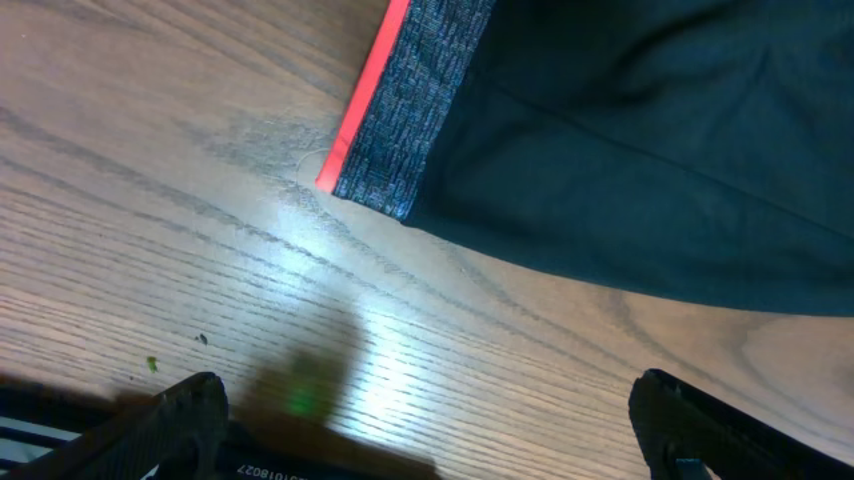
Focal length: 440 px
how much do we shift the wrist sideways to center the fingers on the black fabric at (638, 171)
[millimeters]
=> Right: 112 mm.
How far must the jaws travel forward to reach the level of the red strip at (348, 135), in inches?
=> Roughly 5.0 in.
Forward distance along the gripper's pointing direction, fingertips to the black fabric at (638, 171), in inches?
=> Roughly 6.1 in.
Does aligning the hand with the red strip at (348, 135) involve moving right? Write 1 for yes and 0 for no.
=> 0
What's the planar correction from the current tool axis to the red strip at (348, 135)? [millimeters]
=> Left: 37 mm, up: 28 mm.
